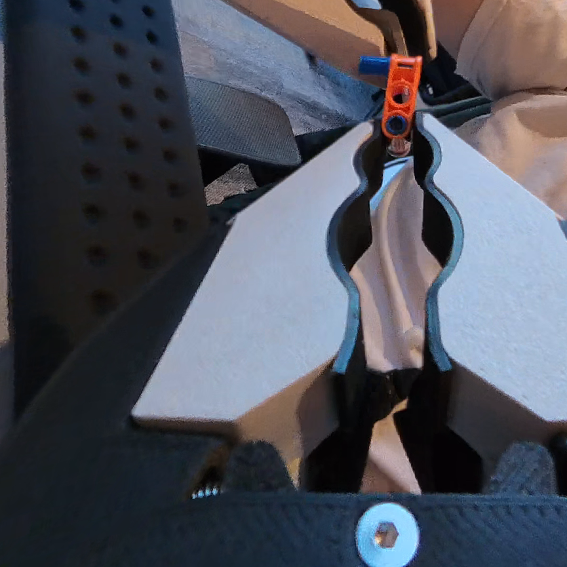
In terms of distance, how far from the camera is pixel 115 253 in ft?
0.896

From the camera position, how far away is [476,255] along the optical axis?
8.4cm

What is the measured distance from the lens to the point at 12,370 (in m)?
0.254

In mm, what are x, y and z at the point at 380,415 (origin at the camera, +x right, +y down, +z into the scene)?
(68, 79, 357)

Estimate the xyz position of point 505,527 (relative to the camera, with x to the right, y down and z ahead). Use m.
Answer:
(0.022, 0.023, 0.053)

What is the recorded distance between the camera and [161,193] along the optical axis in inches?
11.96

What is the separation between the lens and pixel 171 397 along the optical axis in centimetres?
7.6

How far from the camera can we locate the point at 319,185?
0.344 feet

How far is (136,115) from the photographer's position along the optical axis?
30.8cm

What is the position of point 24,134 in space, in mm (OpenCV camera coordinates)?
(-115, -75, 270)

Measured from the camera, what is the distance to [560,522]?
5.2cm

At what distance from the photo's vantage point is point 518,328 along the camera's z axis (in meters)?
0.073
